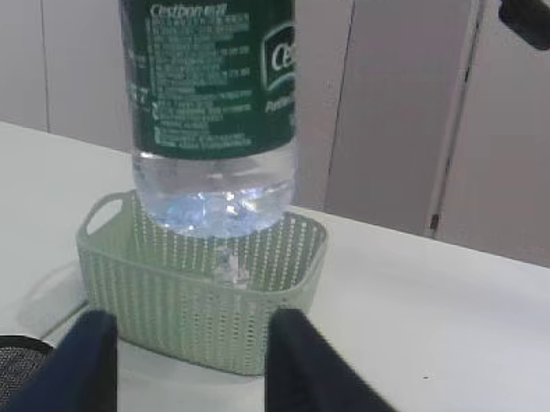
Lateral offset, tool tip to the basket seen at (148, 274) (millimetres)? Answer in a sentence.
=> The left/right displacement of the basket seen at (148, 274) relative to the tool tip is 30 mm to the left.
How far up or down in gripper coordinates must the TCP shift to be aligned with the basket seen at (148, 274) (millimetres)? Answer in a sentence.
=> The TCP, moving up or down in the gripper's frame to center on the basket seen at (148, 274), needs to go 197 mm down.
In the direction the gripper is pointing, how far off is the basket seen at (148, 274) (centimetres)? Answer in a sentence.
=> Projected onto the approach axis, the distance from the fingertips to the basket seen at (148, 274) comes to 38.4 cm.
